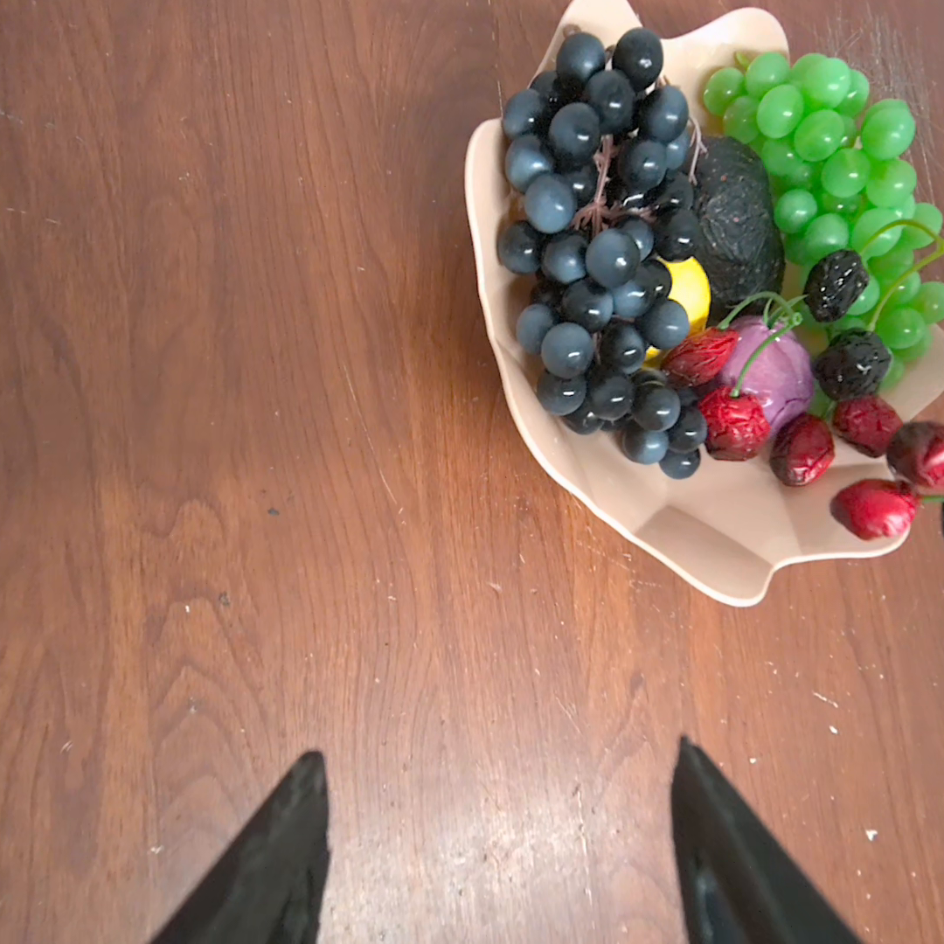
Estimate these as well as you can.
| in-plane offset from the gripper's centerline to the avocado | right by 11 cm and up by 4 cm |
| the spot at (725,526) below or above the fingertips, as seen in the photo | above |
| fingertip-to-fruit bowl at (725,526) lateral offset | right by 10 cm |
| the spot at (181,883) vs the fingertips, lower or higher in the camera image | lower |
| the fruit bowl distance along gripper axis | 15 cm |
